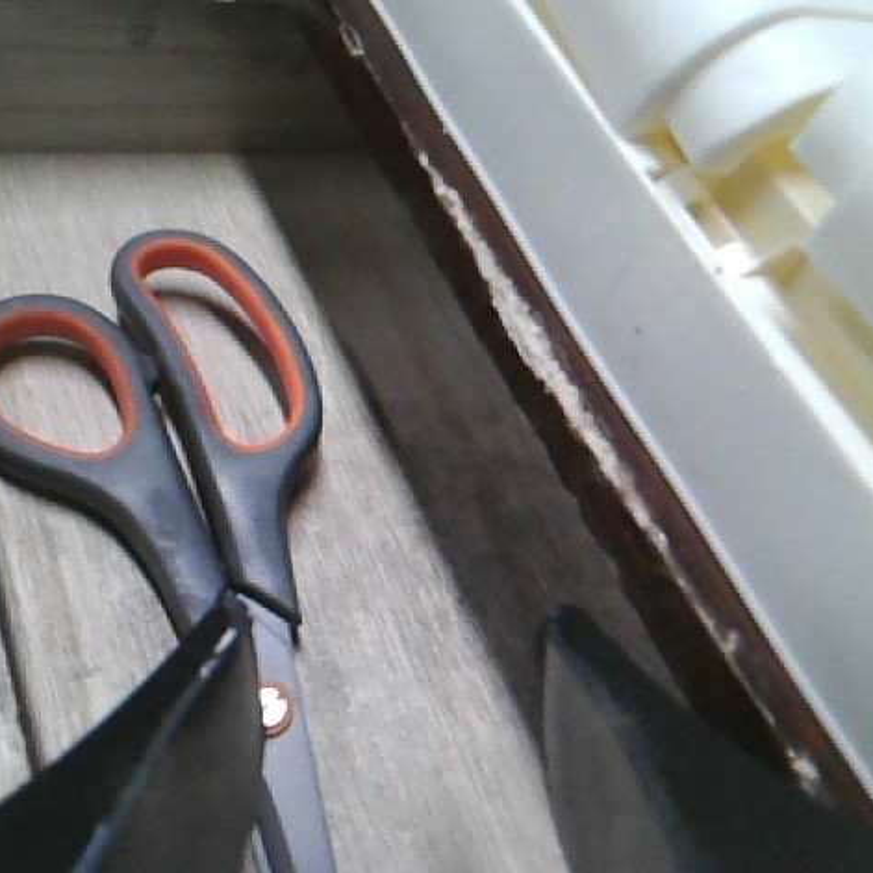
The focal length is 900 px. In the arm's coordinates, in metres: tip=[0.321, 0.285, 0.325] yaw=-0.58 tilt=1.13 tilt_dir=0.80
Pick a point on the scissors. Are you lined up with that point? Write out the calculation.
Scissors: at (132, 486)
Spot straight below the gripper: (266, 847)
Error right in the image ≈ -0.038 m
Error up in the image ≈ 0.069 m
Image right, in the arm's axes = (cos(yaw), sin(yaw)) = (cos(-0.58), sin(-0.58)) = (0.836, -0.548)
Image up, in the arm's axes = (-sin(yaw), cos(yaw)) = (0.548, 0.836)
Move = error right × image right + error up × image up = -0.038 × (0.836, -0.548) + 0.069 × (0.548, 0.836) = (0.006, 0.079) m
Target = tip + move = (0.321, 0.285) + (0.006, 0.079) = (0.327, 0.364) m
Length of the move = √(0.006² + 0.079²) = 0.079 m
Lined up (within 0.02 m)? 0.079 ≥ 0.02, so no
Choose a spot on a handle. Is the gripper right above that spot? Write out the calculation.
Handle: at (243, 480)
Spot straight below the gripper: (266, 847)
Error right in the image ≈ -0.014 m
Error up in the image ≈ 0.073 m
Image right, in the arm's axes = (cos(yaw), sin(yaw)) = (cos(-0.58), sin(-0.58)) = (0.836, -0.548)
Image up, in the arm's axes = (-sin(yaw), cos(yaw)) = (0.548, 0.836)
Move = error right × image right + error up × image up = -0.014 × (0.836, -0.548) + 0.073 × (0.548, 0.836) = (0.028, 0.069) m
Target = tip + move = (0.321, 0.285) + (0.028, 0.069) = (0.349, 0.354) m
Length of the move = √(0.028² + 0.069²) = 0.074 m
Lined up (within 0.02 m)? 0.074 ≥ 0.02, so no
